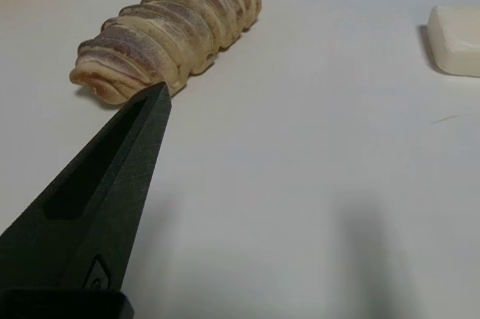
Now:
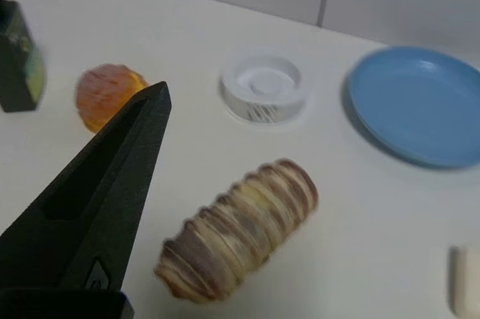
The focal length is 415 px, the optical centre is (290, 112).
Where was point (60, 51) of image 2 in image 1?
out of view
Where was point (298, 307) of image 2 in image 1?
[260, 93]
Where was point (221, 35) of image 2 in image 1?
out of view
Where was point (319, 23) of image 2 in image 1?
out of view
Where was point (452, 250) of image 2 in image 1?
[421, 27]
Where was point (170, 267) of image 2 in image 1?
[87, 60]
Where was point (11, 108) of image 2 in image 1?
out of view
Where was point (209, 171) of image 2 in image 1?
hidden
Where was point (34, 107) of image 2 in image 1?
out of view
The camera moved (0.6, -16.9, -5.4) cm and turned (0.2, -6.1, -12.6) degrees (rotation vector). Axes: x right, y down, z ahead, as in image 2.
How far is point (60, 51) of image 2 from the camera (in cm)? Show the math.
In image 1: out of view, so can't triangulate
Depth by eye ≈ 51.3 cm
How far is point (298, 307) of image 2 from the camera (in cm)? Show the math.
In image 1: (260, 93)
Lens distortion: small
Corrected for the turn = (260, 93) rotated by (-0.2, 6.1, 12.6) degrees = (309, 93)
Disparity in y = 93 − 307 = -214 px
Pixels from centre = 93 − 112 = -19 px
Depth = (focal length × move down − pixels from centre × move ahead) / disparity = (415 × (-16.9) − (-19) × (-5.4)) / (-214) = (-7013.5 − 102.6) / (-214) = -7116.1 / (-214) = 33.3 cm
